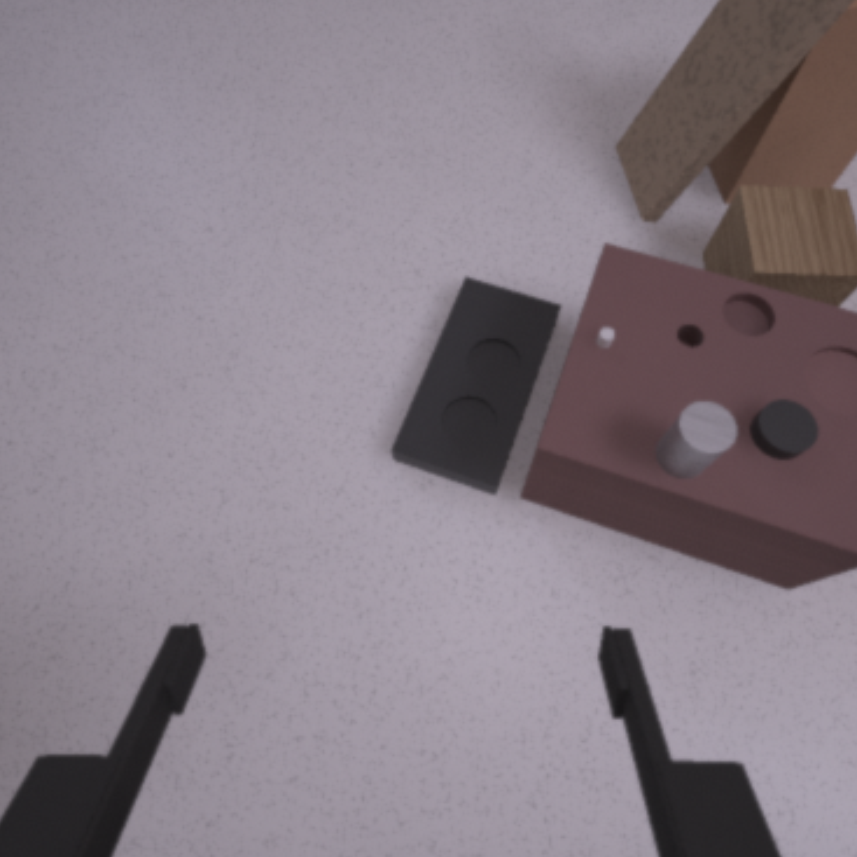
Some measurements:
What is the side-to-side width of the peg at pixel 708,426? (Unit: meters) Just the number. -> 0.021
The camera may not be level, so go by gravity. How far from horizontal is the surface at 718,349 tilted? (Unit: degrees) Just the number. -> 0
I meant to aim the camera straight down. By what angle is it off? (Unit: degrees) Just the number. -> 23
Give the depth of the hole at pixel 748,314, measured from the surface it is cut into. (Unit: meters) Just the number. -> 0.007
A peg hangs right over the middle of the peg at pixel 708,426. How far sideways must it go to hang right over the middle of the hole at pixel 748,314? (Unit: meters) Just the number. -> 0.080
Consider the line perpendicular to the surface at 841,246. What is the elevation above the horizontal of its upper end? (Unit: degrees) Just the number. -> 90
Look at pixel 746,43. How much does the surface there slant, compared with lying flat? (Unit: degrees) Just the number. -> 70
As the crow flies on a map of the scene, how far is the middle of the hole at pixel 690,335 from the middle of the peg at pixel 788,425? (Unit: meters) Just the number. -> 0.057
